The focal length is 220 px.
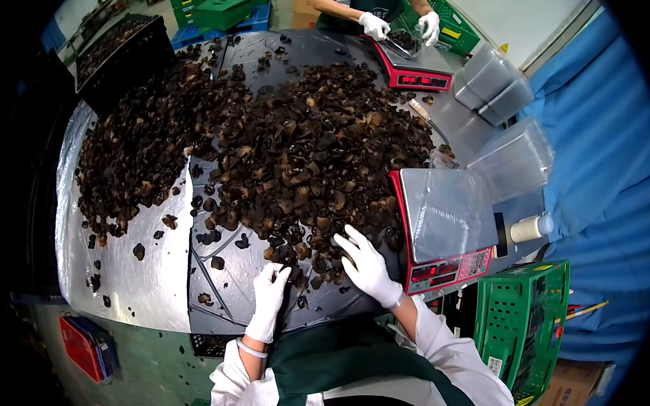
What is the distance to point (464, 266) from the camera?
19.33 inches

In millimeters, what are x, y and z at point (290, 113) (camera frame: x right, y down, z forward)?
(-90, -232, 532)

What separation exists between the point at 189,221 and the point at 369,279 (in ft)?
1.519

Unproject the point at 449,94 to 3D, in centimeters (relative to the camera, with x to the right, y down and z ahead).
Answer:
(54.1, -48.1, 76.7)

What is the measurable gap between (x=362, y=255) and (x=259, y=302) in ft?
0.754

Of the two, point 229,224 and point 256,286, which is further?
point 229,224

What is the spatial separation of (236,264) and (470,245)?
0.573 meters

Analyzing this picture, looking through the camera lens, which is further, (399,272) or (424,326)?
(399,272)

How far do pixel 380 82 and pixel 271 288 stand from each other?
0.748m

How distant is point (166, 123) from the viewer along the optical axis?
1.681 feet

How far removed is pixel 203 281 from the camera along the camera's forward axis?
0.468 m

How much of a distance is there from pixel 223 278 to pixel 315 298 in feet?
0.750

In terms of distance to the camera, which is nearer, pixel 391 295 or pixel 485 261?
pixel 391 295

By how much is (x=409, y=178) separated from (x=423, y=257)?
0.183 meters

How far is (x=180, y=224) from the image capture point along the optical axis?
1.628 feet

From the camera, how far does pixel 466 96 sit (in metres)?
0.709

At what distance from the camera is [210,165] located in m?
0.548

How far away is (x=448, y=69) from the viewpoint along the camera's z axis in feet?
2.186

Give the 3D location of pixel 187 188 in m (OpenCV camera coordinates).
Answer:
(-0.380, -0.042, 0.524)

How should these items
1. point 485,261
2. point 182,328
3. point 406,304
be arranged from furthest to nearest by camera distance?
point 485,261
point 182,328
point 406,304

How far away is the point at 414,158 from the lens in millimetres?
596

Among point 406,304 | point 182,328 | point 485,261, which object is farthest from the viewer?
point 485,261

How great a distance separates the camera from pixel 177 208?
0.506m
